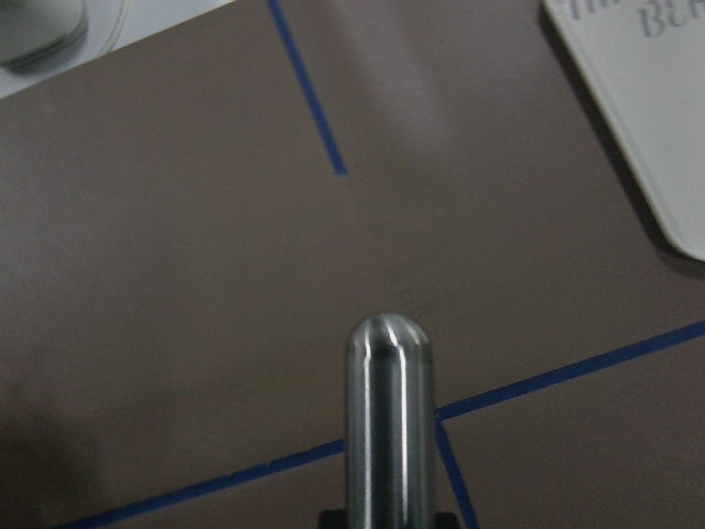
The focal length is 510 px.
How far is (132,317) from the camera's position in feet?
1.391

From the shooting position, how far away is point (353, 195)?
1.365 feet

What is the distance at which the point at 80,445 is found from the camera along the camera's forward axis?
41.2 centimetres

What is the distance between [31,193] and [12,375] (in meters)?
0.159

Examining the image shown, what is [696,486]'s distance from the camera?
1.153ft

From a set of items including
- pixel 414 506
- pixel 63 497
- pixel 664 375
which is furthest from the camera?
pixel 63 497

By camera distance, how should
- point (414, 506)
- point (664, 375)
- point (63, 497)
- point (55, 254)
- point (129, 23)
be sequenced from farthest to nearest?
point (129, 23) → point (55, 254) → point (63, 497) → point (664, 375) → point (414, 506)

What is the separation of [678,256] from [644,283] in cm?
3.2

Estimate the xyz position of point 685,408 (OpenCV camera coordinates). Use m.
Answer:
(0.235, 0.099, 0.360)

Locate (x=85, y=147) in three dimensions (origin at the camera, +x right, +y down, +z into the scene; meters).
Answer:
(-0.239, -0.107, 0.456)

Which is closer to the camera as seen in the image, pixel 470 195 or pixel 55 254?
pixel 470 195

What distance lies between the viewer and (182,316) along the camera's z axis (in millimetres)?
418

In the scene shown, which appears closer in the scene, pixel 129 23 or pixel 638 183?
pixel 638 183

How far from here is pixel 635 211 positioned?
38.5 cm

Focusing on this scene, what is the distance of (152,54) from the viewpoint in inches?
18.21

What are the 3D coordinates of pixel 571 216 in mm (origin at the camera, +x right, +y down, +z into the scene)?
(166, -39, 391)

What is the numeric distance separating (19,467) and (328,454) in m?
0.257

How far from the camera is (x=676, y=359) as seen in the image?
0.365 meters

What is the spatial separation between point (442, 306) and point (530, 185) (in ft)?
0.384

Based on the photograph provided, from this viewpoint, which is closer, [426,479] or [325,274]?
[426,479]

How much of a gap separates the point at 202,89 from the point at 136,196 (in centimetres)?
11.0

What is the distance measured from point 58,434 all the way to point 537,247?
410 mm

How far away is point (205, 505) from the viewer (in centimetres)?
39.2
